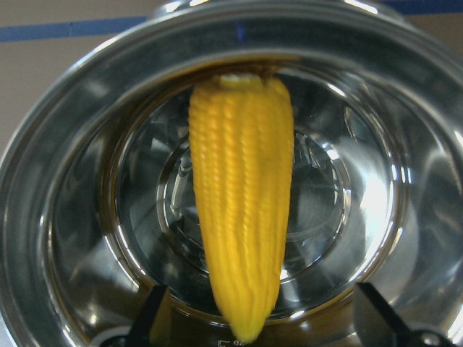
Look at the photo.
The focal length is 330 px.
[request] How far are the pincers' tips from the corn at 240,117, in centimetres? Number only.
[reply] 8.5
